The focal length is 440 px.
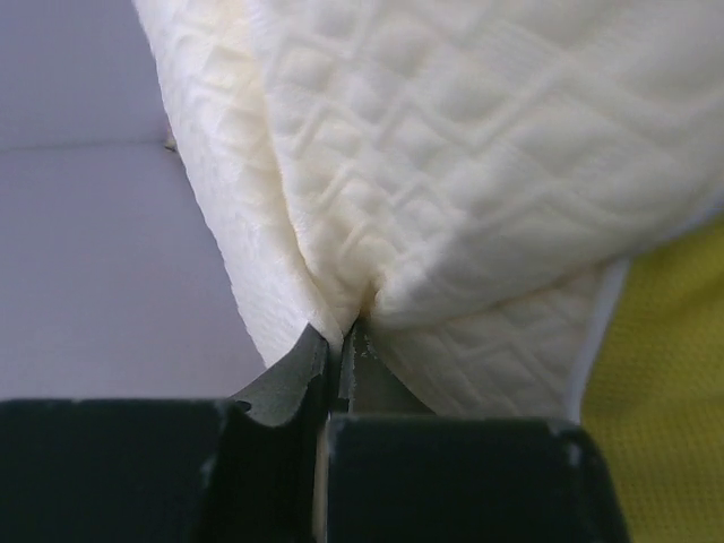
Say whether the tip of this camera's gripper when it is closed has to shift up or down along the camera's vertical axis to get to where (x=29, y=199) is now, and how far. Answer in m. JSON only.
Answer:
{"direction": "up", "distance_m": 0.090}

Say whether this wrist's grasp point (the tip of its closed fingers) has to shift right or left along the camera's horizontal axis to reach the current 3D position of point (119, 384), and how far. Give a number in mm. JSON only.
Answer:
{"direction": "left", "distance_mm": 197}

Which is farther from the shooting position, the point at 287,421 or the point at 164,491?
the point at 287,421

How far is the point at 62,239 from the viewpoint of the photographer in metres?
0.419

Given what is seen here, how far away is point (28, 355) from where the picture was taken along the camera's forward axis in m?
0.346

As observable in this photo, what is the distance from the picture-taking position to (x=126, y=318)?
0.407 m

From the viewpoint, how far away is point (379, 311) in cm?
12.6

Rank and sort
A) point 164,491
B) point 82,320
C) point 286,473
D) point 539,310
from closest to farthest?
point 164,491, point 286,473, point 539,310, point 82,320

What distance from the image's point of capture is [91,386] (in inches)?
14.05

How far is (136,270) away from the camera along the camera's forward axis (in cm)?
44.1

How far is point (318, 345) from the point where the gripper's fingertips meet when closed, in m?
0.036

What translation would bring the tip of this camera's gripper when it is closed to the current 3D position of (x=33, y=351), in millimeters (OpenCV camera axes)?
(-255, 44, 200)

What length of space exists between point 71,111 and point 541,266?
0.516 metres

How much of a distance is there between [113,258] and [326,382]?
0.420m

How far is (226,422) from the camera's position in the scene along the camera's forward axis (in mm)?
38

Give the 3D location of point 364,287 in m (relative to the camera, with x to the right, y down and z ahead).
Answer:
(0.001, 0.004, 0.128)

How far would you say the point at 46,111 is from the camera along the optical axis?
0.434 m

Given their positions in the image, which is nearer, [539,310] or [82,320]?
[539,310]

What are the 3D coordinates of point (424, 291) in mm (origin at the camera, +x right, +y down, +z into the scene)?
(16, 4, 112)

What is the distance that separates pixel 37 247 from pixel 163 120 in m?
0.224

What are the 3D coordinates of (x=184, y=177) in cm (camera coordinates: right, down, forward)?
(-22.2, -12.3, 55.8)

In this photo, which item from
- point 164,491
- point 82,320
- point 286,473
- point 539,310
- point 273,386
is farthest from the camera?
point 82,320

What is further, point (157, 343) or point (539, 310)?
point (157, 343)

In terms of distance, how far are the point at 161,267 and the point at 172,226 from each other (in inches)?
2.43

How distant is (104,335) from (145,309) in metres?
0.045

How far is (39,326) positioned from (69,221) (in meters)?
0.122

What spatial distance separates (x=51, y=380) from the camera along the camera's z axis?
0.344 metres
